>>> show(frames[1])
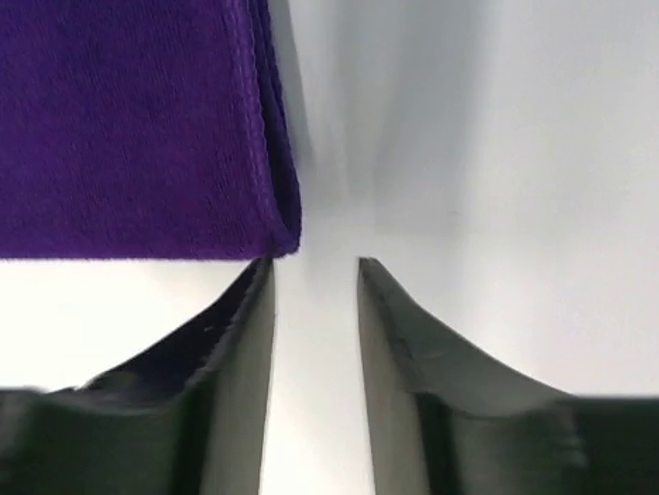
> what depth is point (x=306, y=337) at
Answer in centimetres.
19.5 centimeters
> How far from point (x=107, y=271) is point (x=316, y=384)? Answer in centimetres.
8.8 centimeters
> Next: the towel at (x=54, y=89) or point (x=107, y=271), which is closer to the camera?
The towel at (x=54, y=89)
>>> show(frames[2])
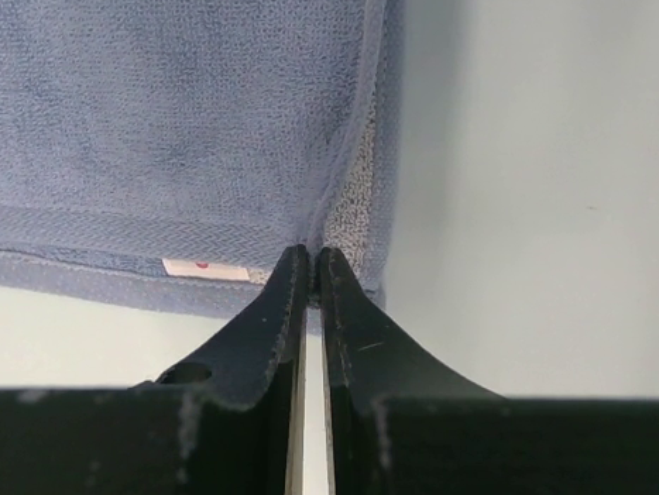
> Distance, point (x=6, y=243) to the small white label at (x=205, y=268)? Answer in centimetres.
8.1 centimeters
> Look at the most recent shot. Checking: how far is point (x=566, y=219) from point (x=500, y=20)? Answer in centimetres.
6.0 centimeters
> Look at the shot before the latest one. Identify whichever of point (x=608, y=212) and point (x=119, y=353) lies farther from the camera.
Point (x=119, y=353)
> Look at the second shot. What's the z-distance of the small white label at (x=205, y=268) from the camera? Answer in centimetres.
18.9 centimeters
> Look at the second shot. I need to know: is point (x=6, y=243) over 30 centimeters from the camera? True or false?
False
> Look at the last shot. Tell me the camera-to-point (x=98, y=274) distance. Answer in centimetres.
20.0 centimeters
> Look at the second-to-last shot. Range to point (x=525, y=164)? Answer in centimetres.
14.8 centimeters
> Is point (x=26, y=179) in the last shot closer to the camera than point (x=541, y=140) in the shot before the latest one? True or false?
False
